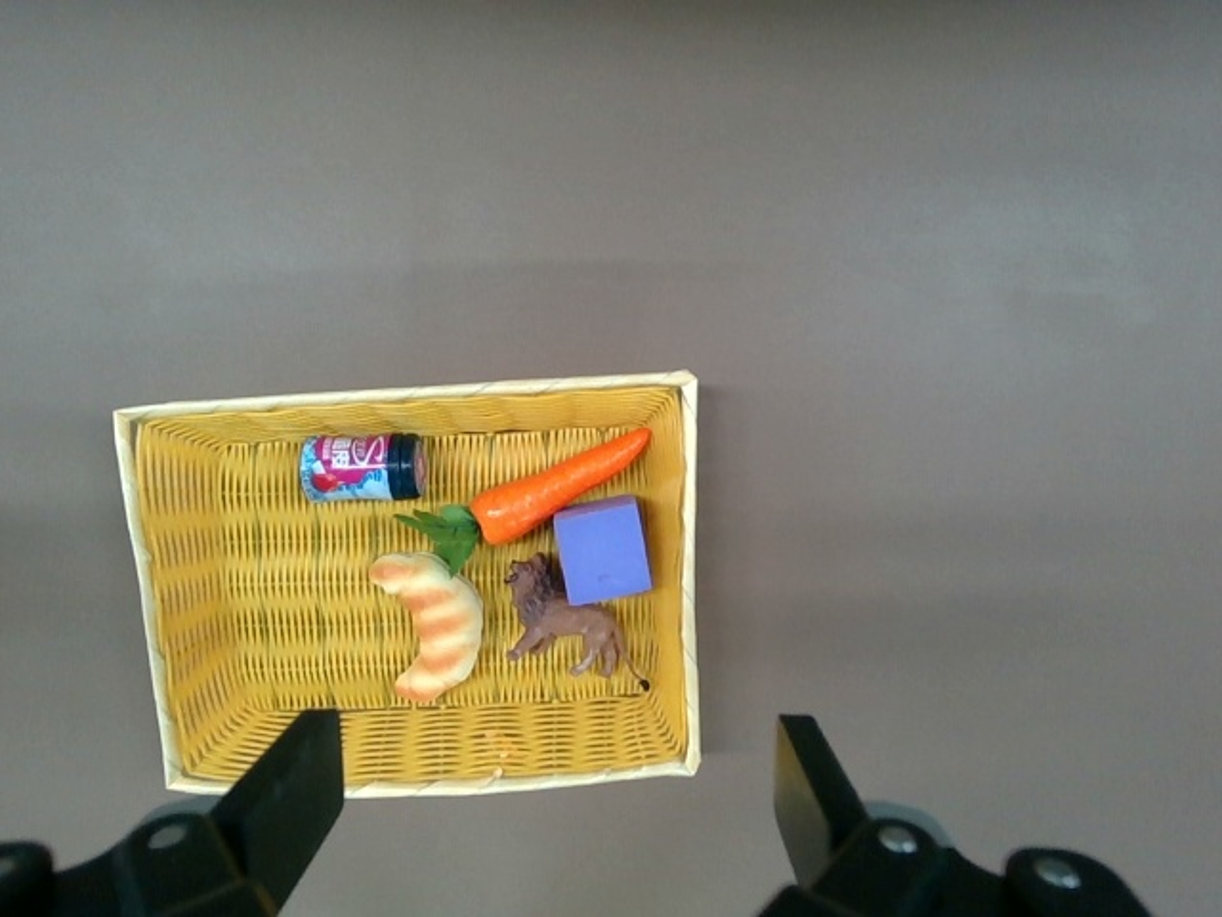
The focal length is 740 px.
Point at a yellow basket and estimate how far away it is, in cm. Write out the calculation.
Location: (270, 625)
Opposite edges: (144, 610), (692, 574)
Size in the image = √((692 - 144)² + (610 - 574)²) = 549 px
Real size ≈ 38.4 cm
Depth = focal length × real size / size in the image = 740 × 38.4 / 549 = 51.8 cm
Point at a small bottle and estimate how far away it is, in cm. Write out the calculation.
Location: (384, 467)
Opposite edges: (300, 469), (424, 466)
Size in the image = √((424 - 300)² + (469 - 466)²) = 124 px
Real size ≈ 8.4 cm
Depth = focal length × real size / size in the image = 740 × 8.4 / 124 = 50.1 cm
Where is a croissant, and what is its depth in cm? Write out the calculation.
Location: (443, 602)
Opposite edges: (417, 555), (448, 687)
Size in the image = √((448 - 417)² + (687 - 555)²) = 136 px
Real size ≈ 10.1 cm
Depth = focal length × real size / size in the image = 740 × 10.1 / 136 = 55.0 cm
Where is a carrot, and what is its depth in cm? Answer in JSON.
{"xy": [516, 507], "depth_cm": 52.9}
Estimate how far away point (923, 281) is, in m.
0.553
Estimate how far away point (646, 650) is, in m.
0.571
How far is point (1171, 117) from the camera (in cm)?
54.2
